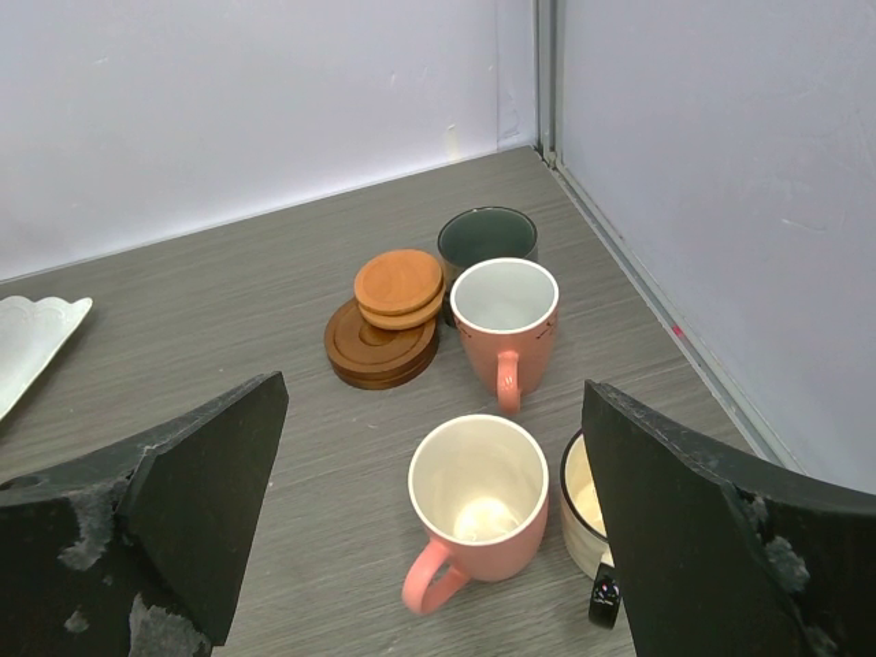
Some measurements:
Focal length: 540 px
Operator: Using a camera frame where z increases straight out from the lens, is the z value of the beige mug at (x=585, y=537) smaller than that of the dark green mug at (x=482, y=233)?
Robot: yes
Operator: Which edge of the image, right or left, is the dark green mug at (x=482, y=233) closer to than the gripper is?
Robot: right
Operator: If a tool sits on the left side of the beige mug at (x=585, y=537) in the camera's view and pushes it sideways, will the beige mug at (x=585, y=537) move away from the gripper?
Robot: yes
Operator: Calling sorted(objects, key=lambda o: o.y) on pixel coordinates with y pointing down, which is last, the dark green mug at (x=482, y=233) or the beige mug at (x=585, y=537)?
Robot: the beige mug
